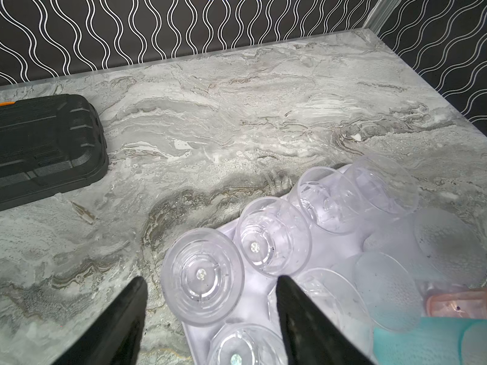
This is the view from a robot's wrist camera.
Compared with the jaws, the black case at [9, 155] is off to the left.
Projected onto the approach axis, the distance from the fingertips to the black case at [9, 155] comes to 19 cm.
